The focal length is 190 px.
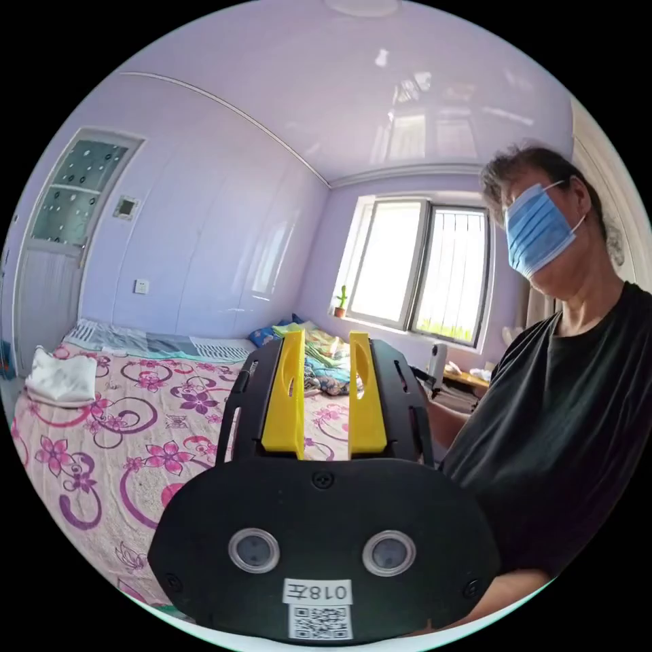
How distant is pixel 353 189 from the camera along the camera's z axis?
268.1 cm

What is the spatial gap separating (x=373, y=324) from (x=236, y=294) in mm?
1801

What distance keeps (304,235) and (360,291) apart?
1.321m

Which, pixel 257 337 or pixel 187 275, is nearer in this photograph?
pixel 187 275

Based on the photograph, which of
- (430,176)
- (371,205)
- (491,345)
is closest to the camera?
(491,345)

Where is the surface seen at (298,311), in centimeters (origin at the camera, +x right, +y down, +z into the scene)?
(-48.6, -32.1, 303.8)

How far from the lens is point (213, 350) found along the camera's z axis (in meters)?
1.718

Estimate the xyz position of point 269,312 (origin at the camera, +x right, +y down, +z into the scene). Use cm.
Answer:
(-86.7, -27.4, 273.5)

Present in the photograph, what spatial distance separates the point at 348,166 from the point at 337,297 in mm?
2133

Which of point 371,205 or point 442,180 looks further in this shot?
point 371,205

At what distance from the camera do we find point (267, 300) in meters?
2.649

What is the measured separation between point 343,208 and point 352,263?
103.6cm

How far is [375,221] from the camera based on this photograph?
251.3 centimetres

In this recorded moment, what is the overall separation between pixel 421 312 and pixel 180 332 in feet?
9.503

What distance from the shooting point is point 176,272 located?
1.601 metres

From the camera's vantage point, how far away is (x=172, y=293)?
162.7 cm

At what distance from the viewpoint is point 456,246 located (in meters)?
1.959

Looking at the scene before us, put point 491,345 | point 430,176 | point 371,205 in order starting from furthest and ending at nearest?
point 371,205 → point 430,176 → point 491,345

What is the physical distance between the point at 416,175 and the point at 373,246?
4.419 feet

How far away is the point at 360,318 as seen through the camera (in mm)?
2538

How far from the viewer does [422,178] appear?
202.3cm

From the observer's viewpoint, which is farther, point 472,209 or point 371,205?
point 371,205

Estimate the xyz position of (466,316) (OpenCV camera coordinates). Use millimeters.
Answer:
(1635, -180, 1921)
